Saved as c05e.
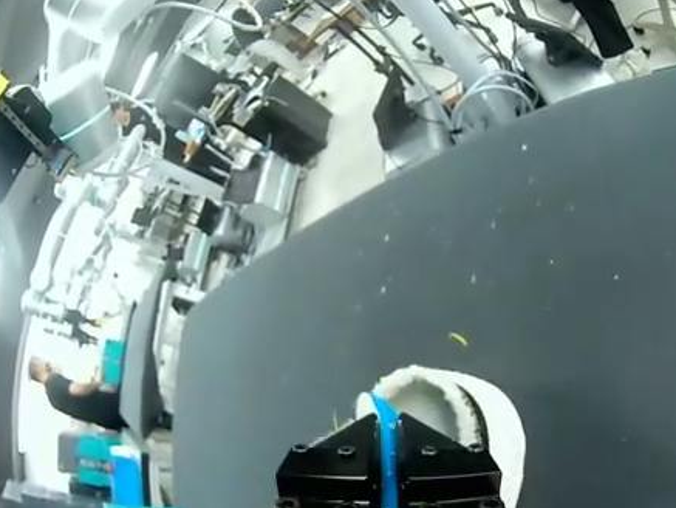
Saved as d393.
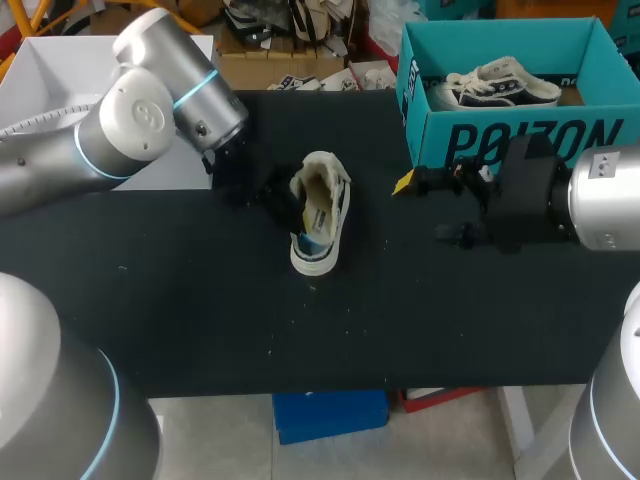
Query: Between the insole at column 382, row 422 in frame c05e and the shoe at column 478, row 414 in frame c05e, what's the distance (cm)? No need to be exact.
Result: ~4 cm
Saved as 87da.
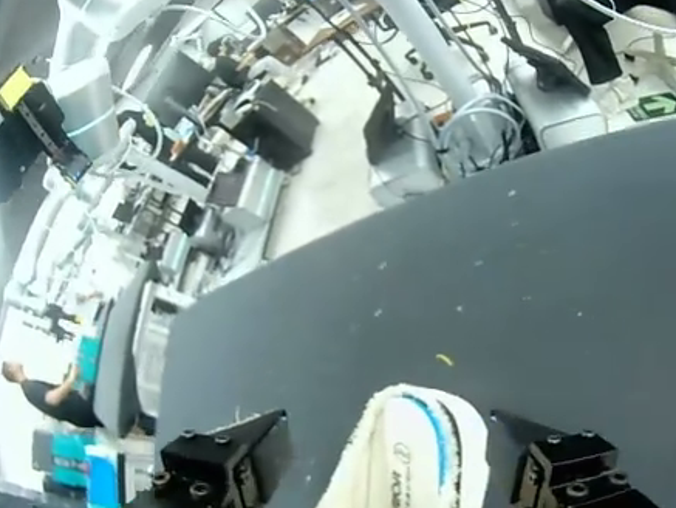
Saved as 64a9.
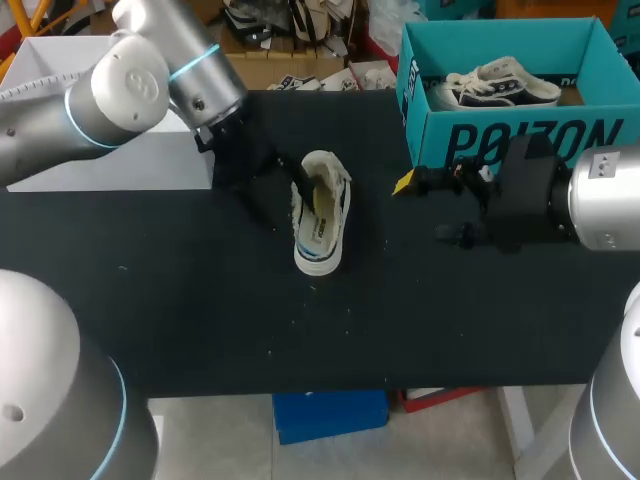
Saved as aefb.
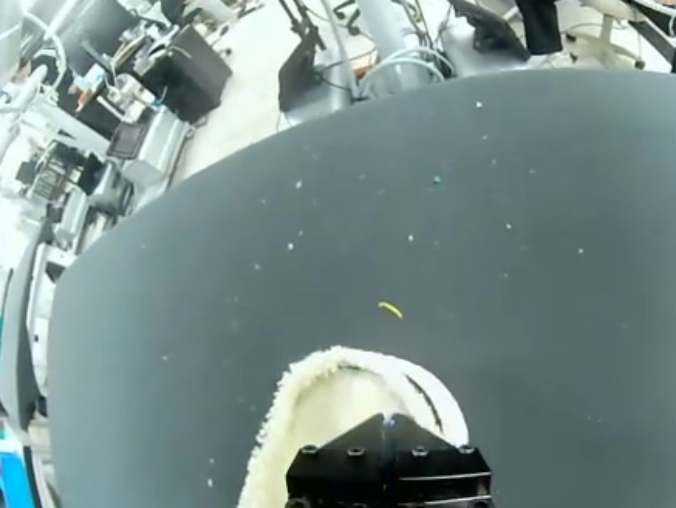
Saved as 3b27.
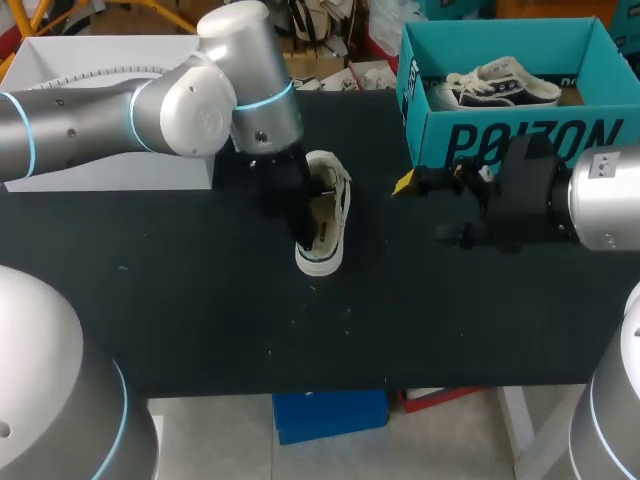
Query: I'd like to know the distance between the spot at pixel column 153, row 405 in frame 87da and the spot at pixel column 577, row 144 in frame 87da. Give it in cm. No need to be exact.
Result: ~141 cm
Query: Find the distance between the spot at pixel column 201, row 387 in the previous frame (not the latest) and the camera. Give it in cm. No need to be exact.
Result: ~19 cm
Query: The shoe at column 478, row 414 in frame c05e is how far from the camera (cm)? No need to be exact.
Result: ~10 cm
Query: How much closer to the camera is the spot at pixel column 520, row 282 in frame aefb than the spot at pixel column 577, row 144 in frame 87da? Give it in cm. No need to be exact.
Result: 7 cm
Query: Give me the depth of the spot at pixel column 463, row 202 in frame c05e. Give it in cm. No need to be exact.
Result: ~21 cm
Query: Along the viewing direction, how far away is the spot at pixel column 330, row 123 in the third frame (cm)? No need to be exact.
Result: ~221 cm
